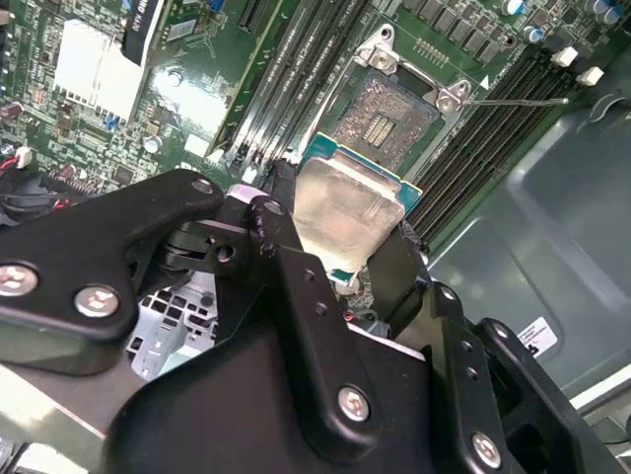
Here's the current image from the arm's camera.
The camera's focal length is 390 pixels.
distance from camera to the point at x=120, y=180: 10.5 inches
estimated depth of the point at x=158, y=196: 3.6 inches
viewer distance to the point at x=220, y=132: 8.5 inches
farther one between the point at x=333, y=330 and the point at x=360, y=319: The point at x=360, y=319
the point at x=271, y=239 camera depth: 3.8 inches
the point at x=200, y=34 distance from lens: 8.5 inches
